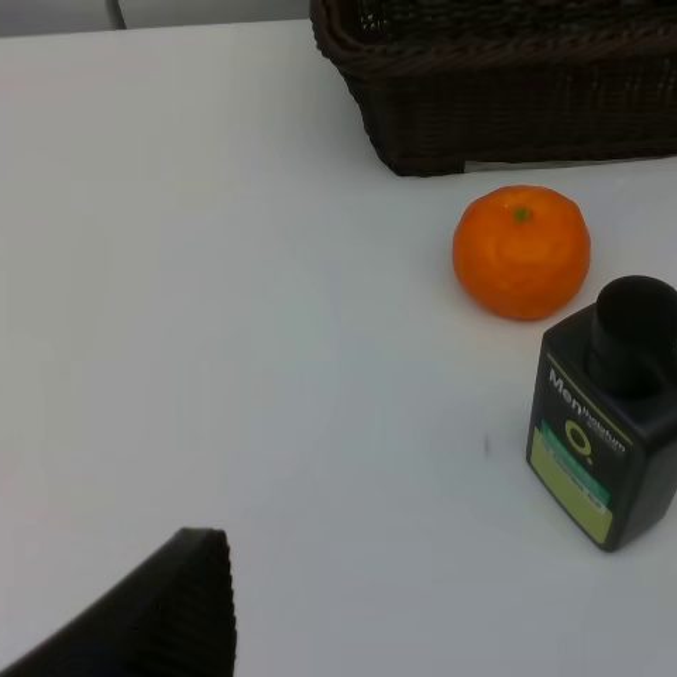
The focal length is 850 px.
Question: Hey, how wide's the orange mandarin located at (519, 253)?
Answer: 7.2 centimetres

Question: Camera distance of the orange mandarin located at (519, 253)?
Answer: 43.6 centimetres

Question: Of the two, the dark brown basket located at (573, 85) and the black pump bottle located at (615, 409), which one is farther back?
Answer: The dark brown basket

